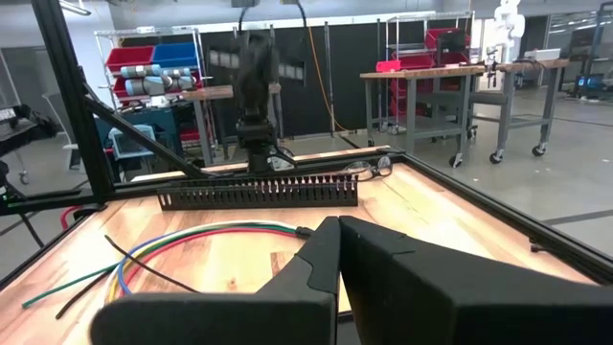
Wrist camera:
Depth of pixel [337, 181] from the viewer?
~0.611 meters

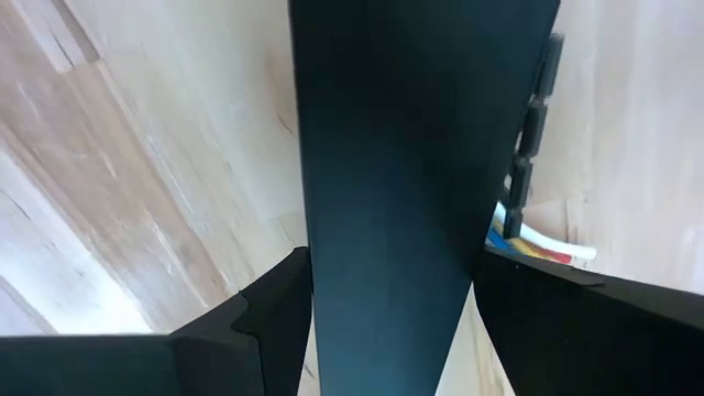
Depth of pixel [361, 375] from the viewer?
~0.118 meters

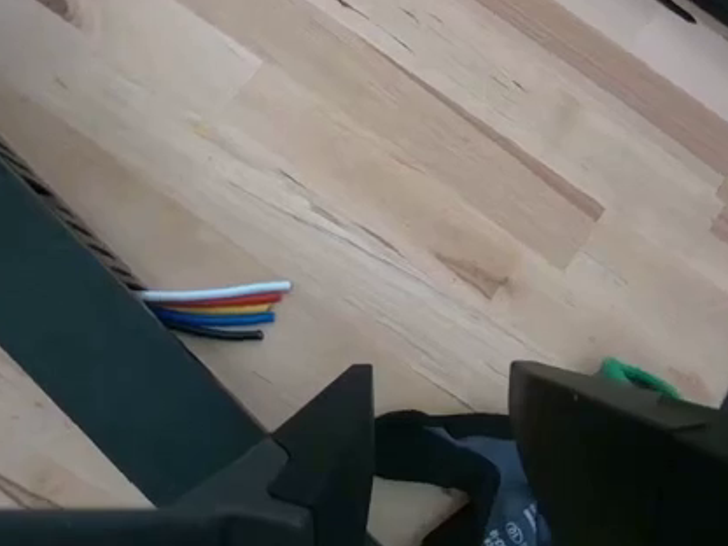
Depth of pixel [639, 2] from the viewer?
~0.326 meters

